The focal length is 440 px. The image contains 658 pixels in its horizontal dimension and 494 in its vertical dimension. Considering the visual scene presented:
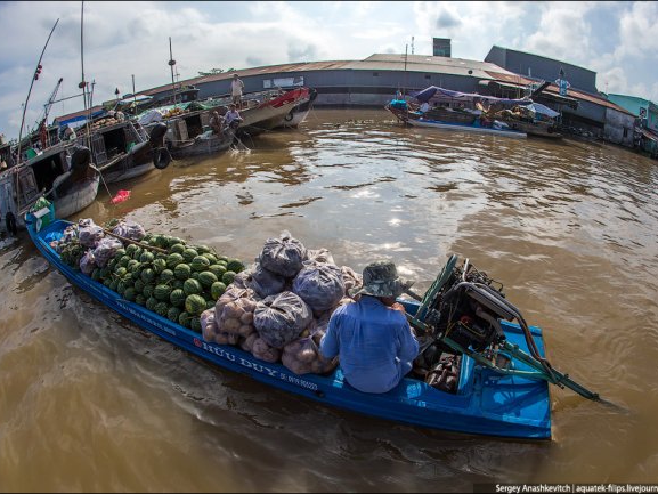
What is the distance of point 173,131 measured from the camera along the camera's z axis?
1874 centimetres

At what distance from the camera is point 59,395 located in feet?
17.1

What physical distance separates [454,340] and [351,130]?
21.4 metres

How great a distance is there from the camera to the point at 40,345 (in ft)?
20.3

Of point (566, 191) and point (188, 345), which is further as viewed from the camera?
point (566, 191)

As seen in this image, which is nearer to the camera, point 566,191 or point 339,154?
point 566,191

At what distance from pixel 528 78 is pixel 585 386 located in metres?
36.4

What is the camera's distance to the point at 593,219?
1075 centimetres

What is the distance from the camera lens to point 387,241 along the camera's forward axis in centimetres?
925

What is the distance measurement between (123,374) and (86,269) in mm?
2299

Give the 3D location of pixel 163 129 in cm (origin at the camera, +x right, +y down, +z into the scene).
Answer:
(-585, -416, 1573)

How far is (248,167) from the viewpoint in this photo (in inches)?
641

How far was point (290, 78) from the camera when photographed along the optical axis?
35767 millimetres

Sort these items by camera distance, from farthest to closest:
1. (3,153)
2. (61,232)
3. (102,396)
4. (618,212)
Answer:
(3,153), (618,212), (61,232), (102,396)

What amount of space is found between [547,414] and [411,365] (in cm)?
136

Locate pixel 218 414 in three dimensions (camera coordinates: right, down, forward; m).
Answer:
(-1.22, 1.85, 4.88)

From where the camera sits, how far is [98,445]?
449cm

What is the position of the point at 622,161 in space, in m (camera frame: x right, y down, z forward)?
(13.30, -3.88, 19.51)

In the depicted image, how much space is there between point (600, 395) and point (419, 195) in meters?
8.05

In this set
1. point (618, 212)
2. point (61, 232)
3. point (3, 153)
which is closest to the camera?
point (61, 232)

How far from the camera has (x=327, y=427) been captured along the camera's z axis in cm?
466

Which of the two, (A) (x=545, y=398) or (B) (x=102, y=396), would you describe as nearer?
(A) (x=545, y=398)

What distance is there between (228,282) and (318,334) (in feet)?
5.52
